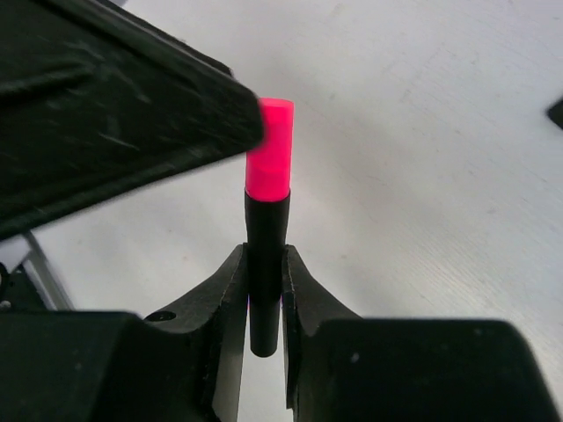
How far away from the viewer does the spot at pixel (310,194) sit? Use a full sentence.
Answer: From the viewpoint of this photo, the spot at pixel (310,194) is 30.9 cm away.
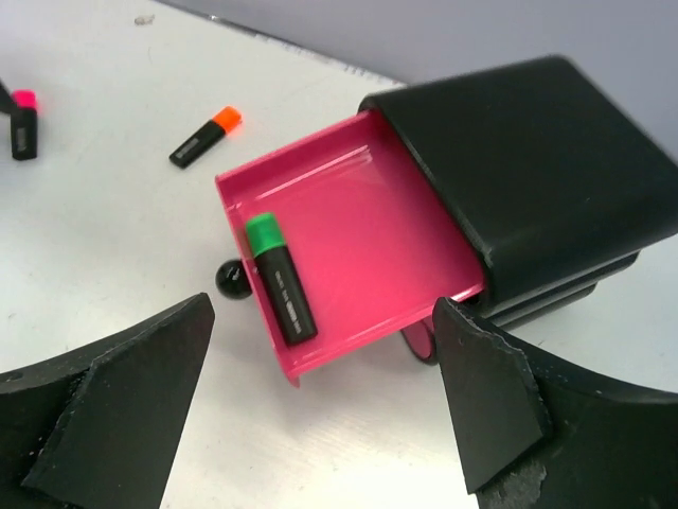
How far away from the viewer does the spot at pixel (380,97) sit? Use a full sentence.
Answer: From the viewpoint of this photo, the spot at pixel (380,97) is 31.6 cm away.
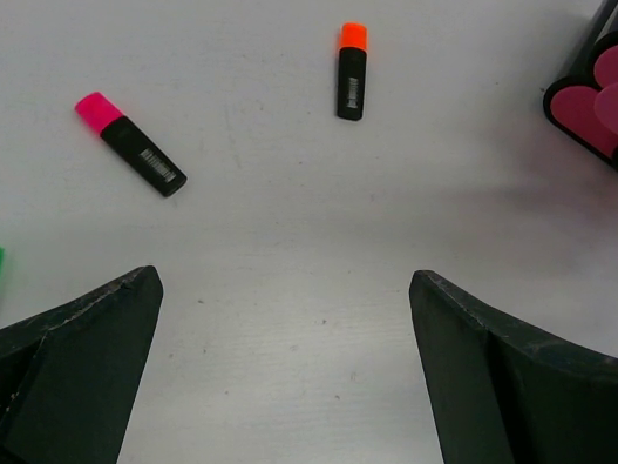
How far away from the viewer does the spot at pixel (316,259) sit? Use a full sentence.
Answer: From the viewpoint of this photo, the spot at pixel (316,259) is 37.2 cm away.
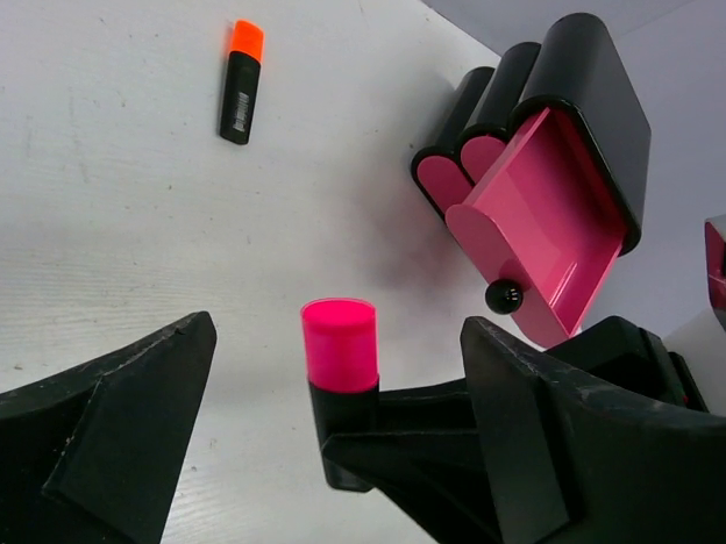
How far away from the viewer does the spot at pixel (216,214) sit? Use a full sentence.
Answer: From the viewpoint of this photo, the spot at pixel (216,214) is 34.2 cm away.
